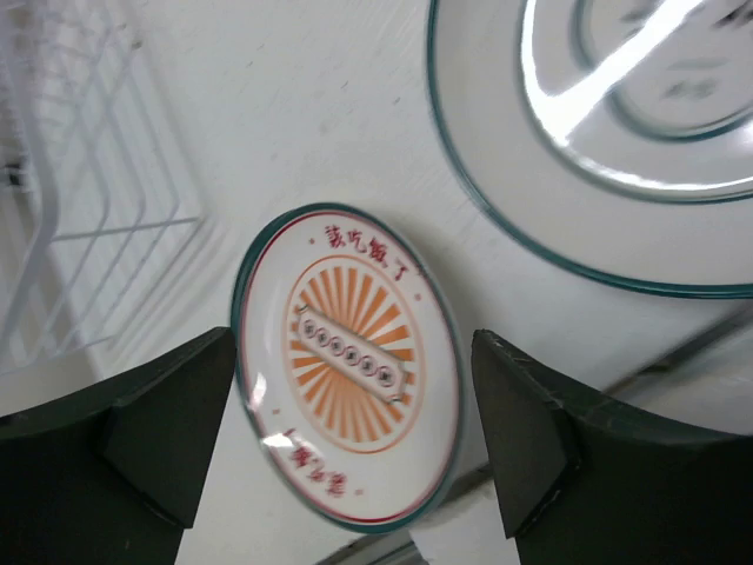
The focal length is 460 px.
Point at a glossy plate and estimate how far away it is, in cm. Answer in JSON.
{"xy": [348, 371], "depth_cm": 28.2}
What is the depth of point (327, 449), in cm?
30.2
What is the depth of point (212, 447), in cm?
13.2
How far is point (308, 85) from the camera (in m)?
0.281
